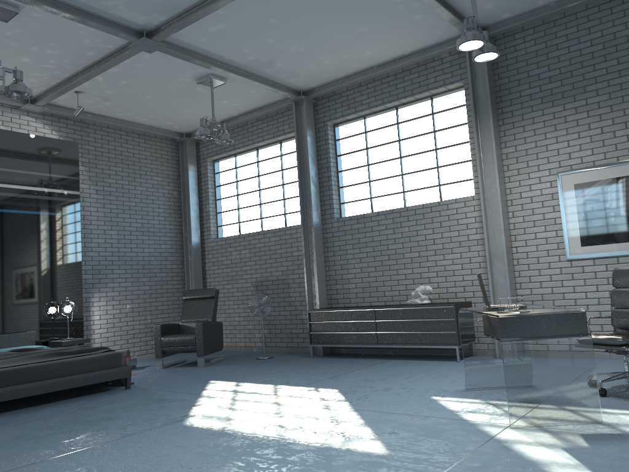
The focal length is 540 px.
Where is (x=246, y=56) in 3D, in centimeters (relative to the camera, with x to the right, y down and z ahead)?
(-87, -231, 701)

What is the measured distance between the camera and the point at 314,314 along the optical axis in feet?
25.4

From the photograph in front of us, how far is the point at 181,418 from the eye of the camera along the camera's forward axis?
14.6 ft

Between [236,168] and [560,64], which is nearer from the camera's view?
[560,64]

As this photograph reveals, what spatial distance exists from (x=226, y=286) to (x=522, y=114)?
18.4ft

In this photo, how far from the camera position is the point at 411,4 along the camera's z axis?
5.99 meters

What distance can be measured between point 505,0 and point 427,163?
2.26 m

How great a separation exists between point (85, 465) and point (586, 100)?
602 cm

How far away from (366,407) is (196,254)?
6163 mm

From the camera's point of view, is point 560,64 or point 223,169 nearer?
point 560,64

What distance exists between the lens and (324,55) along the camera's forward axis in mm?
7121

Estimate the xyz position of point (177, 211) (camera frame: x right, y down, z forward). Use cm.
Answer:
(-252, -45, 1005)

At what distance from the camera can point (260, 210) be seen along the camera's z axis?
946 cm

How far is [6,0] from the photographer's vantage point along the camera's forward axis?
5.36m

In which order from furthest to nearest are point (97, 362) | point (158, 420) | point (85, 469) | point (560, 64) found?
point (560, 64) > point (97, 362) > point (158, 420) > point (85, 469)

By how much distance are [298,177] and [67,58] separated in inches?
137

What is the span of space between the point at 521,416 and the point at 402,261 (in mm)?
4091

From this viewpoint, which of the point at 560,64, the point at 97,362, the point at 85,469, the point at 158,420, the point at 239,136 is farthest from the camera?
the point at 239,136

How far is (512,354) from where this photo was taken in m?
3.53

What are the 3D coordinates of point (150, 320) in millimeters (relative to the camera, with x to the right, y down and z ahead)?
(-2812, 1445, 9322)

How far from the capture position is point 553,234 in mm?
6294

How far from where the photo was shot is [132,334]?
9.03m

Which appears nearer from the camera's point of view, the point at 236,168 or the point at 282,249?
the point at 282,249
